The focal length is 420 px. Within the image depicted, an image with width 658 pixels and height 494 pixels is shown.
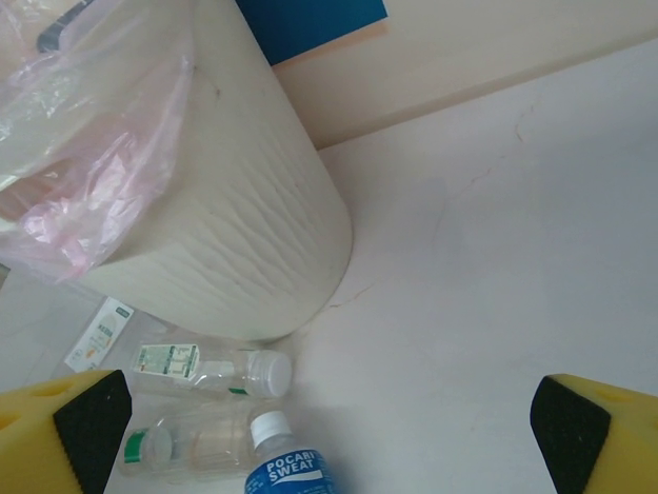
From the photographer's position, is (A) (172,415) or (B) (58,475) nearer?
(B) (58,475)

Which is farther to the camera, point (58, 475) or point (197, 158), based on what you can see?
point (197, 158)

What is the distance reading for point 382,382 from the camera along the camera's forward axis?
1.146 feet

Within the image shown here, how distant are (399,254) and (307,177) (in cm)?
12.4

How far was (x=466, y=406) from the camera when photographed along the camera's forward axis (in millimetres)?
313

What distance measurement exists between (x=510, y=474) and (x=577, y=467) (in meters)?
0.24

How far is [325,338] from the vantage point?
15.50 inches

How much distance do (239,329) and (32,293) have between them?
19.82 inches

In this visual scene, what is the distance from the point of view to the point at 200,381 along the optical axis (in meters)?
0.37

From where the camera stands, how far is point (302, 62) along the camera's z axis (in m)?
0.45

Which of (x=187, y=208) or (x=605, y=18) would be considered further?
(x=605, y=18)

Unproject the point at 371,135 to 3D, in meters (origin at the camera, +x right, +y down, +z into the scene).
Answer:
(0.052, -0.139, 0.514)

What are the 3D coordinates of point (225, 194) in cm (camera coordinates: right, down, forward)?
(-6.7, -3.4, 26.6)

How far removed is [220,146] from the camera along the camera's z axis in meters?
0.25

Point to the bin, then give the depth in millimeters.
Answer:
(222,202), 266 millimeters

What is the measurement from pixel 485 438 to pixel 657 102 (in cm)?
33.4

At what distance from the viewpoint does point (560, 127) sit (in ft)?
1.32

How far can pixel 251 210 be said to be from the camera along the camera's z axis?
0.29 meters
